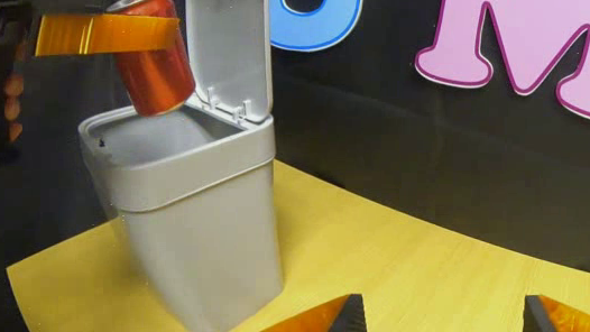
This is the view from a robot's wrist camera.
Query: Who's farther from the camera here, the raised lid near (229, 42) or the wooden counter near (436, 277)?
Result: The wooden counter
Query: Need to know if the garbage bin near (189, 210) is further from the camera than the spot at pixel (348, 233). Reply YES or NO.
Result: NO
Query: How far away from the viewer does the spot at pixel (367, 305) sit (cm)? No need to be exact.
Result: 48 centimetres
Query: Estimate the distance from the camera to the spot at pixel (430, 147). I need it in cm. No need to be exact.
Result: 55 centimetres
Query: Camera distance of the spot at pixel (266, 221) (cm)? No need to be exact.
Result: 45 centimetres
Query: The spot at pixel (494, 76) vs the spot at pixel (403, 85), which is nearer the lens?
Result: The spot at pixel (494, 76)
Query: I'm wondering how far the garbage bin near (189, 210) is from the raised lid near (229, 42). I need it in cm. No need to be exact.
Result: 22 centimetres
